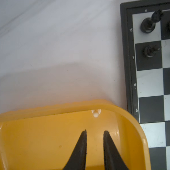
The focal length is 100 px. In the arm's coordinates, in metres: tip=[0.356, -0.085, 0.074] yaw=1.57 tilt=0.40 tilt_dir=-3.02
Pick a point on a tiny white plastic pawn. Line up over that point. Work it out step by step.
Tiny white plastic pawn: at (95, 114)
Going straight down, the gripper lands at: (96, 113)
Gap right in the picture ≈ -0.002 m
Gap up in the picture ≈ -0.002 m
Picture right, in the arm's axes = (cos(yaw), sin(yaw)) = (cos(1.57), sin(1.57)) = (0.001, 1.000)
Picture up, in the arm's axes = (-sin(yaw), cos(yaw)) = (-1.000, 0.001)
Move = gap right · picture right + gap up · picture up = -0.002 · (0.001, 1.000) + (-0.002) · (-1.000, 0.001) = (0.002, -0.002) m
New position = tip + move = (0.356, -0.085) + (0.002, -0.002) = (0.358, -0.087) m
Length of the move = √(0.002² + (-0.002)²) = 0.003 m
Lined up already (within 0.02 m)? 0.003 < 0.02, so yes
